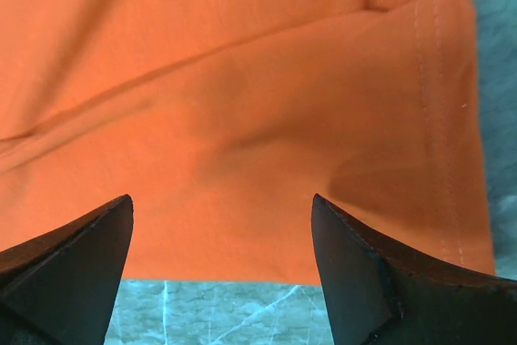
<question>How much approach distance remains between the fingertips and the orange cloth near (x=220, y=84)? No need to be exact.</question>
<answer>5 cm.</answer>
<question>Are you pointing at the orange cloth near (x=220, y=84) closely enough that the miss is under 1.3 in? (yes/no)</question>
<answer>Yes.</answer>
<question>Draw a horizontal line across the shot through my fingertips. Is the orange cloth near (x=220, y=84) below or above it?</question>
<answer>Above.</answer>
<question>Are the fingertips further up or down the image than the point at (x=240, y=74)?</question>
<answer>Down.</answer>
